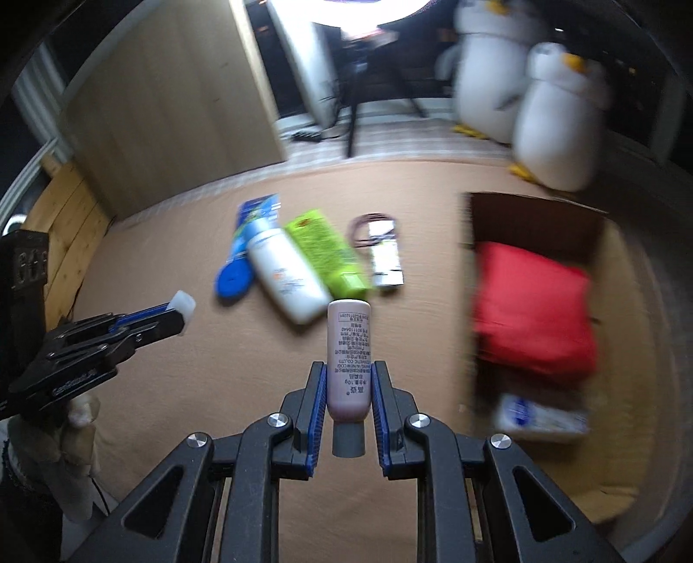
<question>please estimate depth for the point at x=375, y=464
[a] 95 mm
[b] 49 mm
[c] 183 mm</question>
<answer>c</answer>
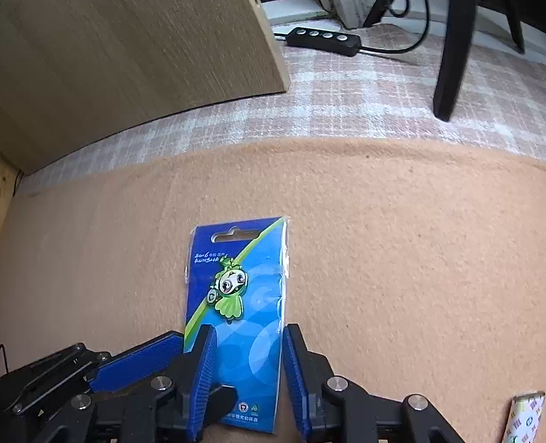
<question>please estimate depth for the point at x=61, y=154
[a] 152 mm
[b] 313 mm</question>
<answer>b</answer>
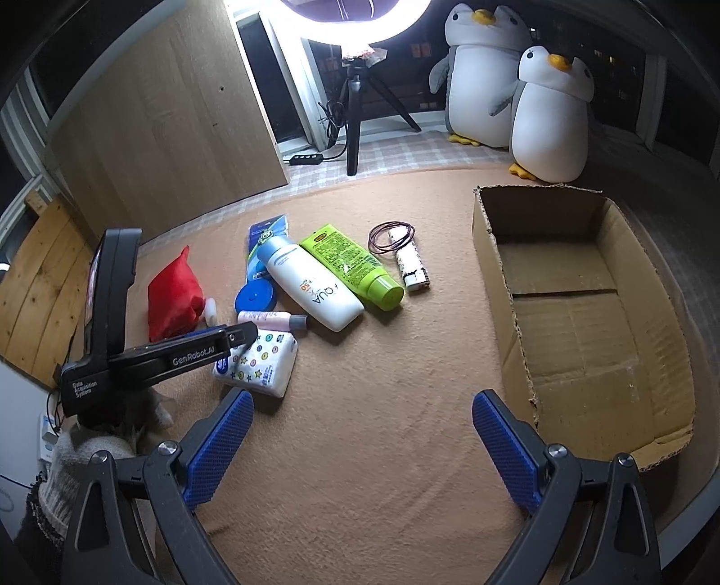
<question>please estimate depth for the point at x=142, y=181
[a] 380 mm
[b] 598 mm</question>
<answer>a</answer>
